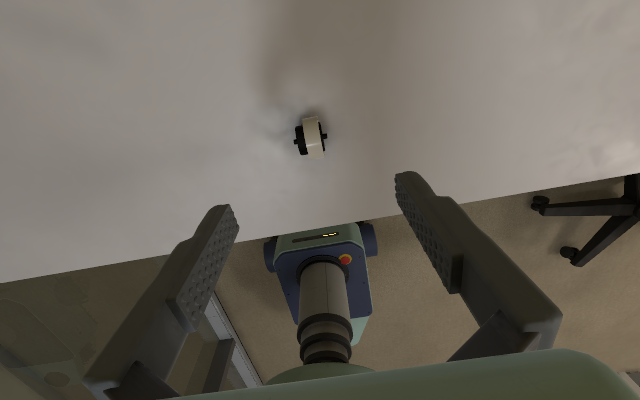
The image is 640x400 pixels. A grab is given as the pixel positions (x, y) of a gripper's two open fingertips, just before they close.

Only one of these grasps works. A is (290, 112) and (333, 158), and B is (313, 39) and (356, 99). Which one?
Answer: A

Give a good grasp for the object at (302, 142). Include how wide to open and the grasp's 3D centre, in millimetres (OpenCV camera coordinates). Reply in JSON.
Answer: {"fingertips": [[286, 138], [335, 130]], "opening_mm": 43, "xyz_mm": [-8, -56, 234]}

